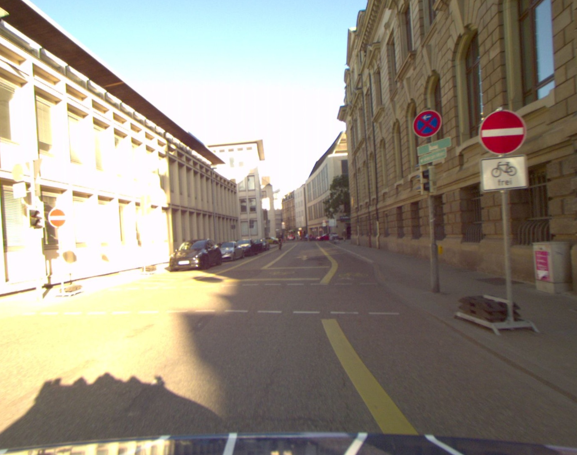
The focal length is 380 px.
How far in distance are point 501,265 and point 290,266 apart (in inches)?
379

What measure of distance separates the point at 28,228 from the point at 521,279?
15.1 meters

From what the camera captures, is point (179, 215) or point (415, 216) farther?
point (179, 215)

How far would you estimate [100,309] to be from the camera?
9434mm

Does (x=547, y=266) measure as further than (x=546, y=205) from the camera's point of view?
No

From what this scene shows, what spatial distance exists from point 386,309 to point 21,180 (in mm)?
11309

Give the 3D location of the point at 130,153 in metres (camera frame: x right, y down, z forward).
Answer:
(-8.96, -4.16, 20.57)

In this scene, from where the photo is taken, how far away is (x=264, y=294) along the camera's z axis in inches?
403

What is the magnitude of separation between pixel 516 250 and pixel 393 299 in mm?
3540

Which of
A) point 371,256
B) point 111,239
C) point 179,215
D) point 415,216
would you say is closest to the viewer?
point 111,239

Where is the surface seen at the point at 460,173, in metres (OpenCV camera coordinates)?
(5.55, -1.77, 13.85)

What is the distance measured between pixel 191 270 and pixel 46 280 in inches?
308

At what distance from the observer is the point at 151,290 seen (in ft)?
41.4

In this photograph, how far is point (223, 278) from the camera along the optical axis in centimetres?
1545

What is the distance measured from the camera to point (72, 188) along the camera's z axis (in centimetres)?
1488

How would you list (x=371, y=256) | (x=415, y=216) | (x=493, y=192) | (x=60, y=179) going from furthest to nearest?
(x=371, y=256)
(x=415, y=216)
(x=60, y=179)
(x=493, y=192)

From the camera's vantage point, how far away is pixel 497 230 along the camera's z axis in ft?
37.2

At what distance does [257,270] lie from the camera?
56.1 feet

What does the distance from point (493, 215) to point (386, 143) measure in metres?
16.8

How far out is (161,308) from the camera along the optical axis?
9197mm

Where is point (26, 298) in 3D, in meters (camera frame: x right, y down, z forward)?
(-8.85, 2.37, 11.64)

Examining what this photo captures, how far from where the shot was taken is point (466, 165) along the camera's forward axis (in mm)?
13754
